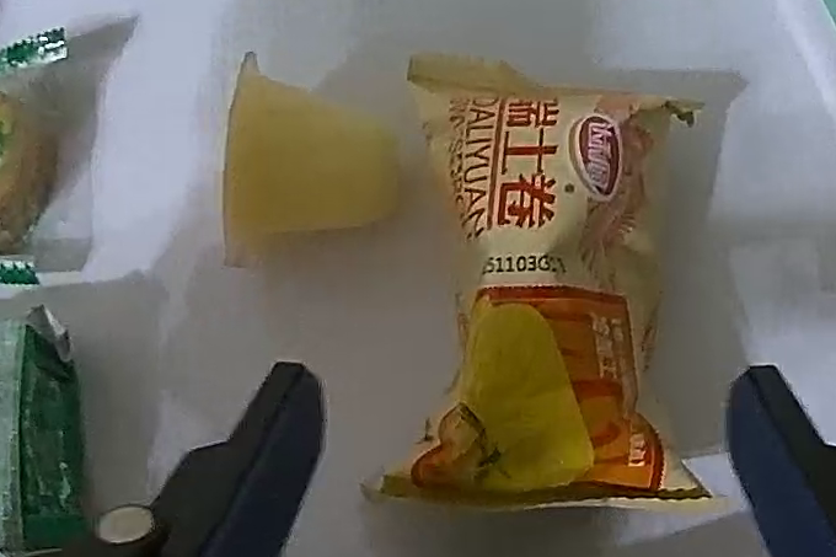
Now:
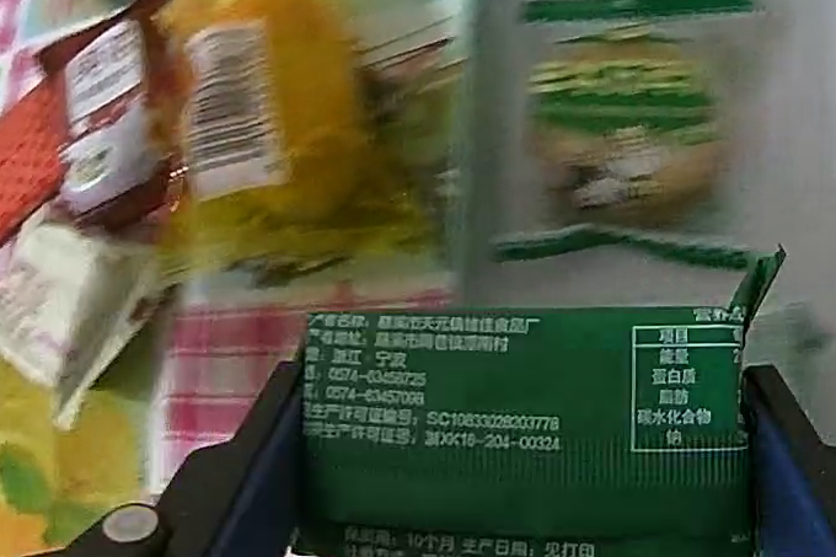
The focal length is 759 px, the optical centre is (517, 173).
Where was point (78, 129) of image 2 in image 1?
out of view
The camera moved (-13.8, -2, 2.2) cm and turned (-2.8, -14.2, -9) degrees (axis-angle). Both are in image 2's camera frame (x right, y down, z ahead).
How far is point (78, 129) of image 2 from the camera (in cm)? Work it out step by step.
In image 1: out of view, so can't triangulate
Depth by eye ≈ 22.5 cm
